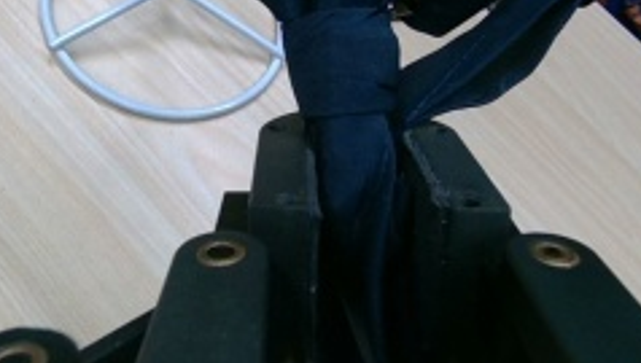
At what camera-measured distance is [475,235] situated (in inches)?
2.98

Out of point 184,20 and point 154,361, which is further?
point 184,20

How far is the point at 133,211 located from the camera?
275 mm

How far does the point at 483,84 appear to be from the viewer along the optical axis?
9.6cm

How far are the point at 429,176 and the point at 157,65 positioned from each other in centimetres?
25.7

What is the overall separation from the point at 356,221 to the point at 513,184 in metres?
0.30

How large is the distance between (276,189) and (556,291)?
36mm

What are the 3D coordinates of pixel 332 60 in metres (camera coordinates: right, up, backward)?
(0.002, 0.018, -0.084)

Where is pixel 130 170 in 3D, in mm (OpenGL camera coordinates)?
(-92, 6, -281)

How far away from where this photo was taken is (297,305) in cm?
7.9

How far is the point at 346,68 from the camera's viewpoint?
84 mm

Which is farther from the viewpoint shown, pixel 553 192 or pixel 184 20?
pixel 553 192

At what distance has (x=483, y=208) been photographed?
2.95 inches

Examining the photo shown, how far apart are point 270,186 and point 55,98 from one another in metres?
0.24

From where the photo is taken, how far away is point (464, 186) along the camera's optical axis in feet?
0.26

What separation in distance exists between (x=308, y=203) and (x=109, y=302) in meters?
0.21

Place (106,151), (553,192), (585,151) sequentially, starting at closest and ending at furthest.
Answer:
(106,151), (553,192), (585,151)

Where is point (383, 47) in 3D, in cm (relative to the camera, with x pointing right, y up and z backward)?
(0.9, 2.0, -8.5)

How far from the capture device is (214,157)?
0.984 feet

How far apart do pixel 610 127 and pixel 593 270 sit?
0.39m

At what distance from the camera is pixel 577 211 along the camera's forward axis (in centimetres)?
37.6

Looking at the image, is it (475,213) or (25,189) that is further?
(25,189)

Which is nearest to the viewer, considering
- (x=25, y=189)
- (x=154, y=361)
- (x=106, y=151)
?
(x=154, y=361)
